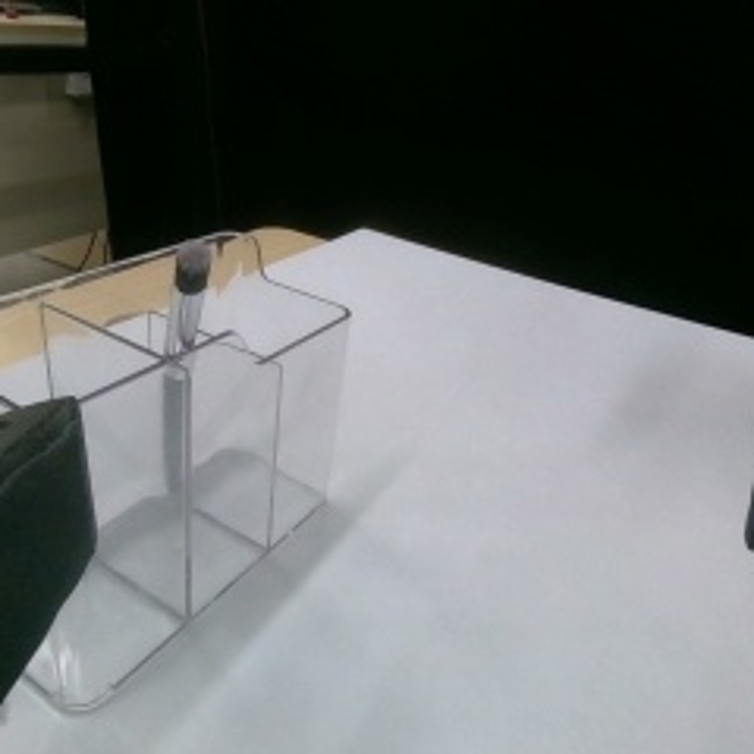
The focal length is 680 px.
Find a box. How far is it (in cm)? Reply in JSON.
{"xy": [133, 472], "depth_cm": 17.1}
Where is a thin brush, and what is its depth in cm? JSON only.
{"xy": [186, 334], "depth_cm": 16.9}
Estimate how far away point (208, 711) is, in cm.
19.6
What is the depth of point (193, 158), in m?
1.43
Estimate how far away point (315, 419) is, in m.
0.25
